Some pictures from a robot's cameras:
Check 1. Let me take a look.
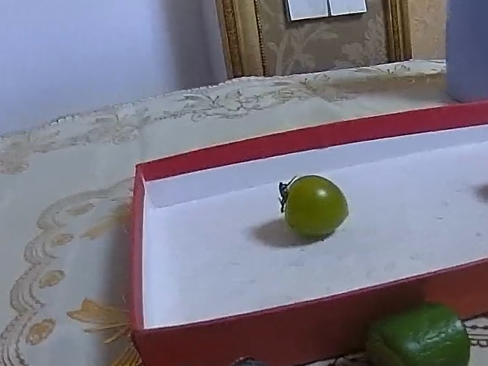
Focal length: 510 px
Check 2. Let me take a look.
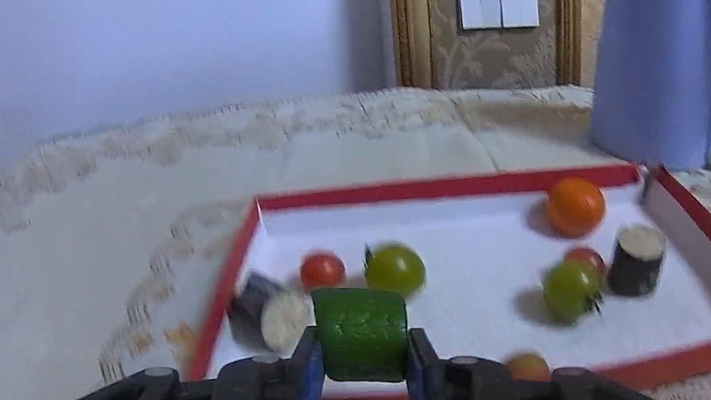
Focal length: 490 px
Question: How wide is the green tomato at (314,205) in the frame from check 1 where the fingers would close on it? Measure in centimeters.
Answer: 4 centimeters

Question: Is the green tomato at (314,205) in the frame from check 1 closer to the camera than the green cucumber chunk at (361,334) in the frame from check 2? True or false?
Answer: false

